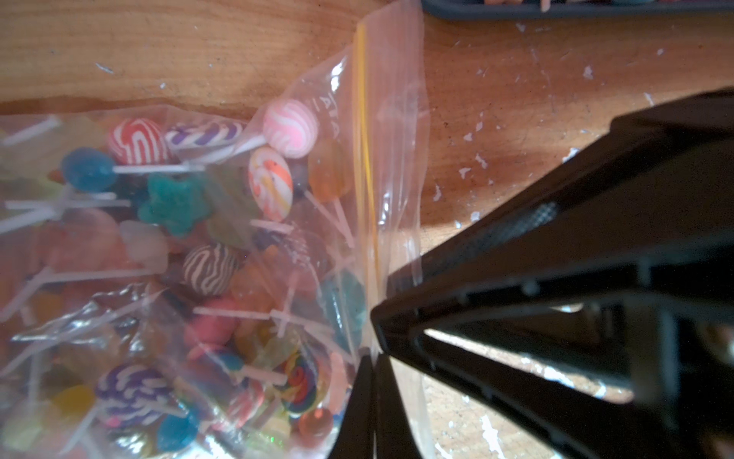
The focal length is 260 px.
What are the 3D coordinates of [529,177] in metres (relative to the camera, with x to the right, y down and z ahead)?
(0.087, -0.023, 0.142)

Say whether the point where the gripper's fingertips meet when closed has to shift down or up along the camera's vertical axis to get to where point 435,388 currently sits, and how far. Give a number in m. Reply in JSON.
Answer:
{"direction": "down", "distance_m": 0.036}

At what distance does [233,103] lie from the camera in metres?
0.118

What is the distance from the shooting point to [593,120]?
0.476 ft

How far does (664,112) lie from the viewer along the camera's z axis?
66 millimetres

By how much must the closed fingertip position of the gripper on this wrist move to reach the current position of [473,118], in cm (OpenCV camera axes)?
(5.3, -10.1, 4.0)

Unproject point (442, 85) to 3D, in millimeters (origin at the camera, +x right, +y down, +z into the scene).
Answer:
(36, -65, 132)

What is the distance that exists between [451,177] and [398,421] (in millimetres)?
105

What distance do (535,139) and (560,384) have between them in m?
0.115

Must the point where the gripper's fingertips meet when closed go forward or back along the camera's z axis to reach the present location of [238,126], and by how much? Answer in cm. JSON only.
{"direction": "forward", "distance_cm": 2.1}

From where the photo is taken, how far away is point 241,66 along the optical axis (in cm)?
11.8

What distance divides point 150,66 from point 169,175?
4.5cm

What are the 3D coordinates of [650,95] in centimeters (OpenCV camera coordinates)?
(16.2, -6.9, 14.9)

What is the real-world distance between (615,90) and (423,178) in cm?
12.3

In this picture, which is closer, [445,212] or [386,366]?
[386,366]

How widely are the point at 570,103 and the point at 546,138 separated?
23 mm

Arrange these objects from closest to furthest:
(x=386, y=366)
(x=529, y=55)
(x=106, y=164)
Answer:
(x=386, y=366) < (x=106, y=164) < (x=529, y=55)

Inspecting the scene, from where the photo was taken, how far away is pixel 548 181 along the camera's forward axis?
7.7 cm

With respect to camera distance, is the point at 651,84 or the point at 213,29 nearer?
the point at 213,29

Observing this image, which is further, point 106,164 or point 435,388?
point 435,388

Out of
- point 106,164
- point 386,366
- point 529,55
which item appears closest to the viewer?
point 386,366

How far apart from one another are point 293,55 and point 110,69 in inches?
3.04

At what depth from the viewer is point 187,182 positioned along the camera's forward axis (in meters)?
0.118

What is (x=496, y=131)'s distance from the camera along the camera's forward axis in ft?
0.451

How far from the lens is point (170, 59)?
0.113 metres

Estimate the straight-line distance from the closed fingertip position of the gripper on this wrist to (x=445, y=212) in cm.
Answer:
7.9

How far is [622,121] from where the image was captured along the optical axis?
2.91 inches
